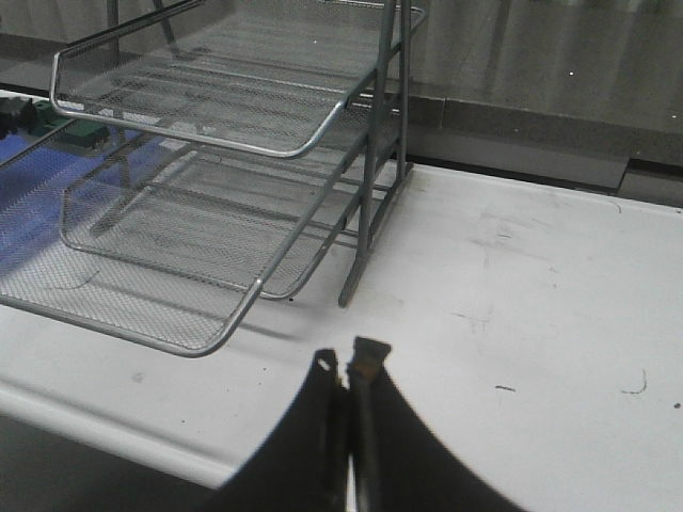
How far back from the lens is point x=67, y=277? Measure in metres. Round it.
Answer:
0.50 metres
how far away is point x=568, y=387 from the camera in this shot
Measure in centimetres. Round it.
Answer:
42 centimetres
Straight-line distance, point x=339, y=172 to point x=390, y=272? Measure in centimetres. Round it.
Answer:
14 centimetres
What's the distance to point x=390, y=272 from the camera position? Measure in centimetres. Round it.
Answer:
53 centimetres
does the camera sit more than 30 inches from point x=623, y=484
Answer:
no
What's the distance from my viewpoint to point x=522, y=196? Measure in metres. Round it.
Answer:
0.65 metres
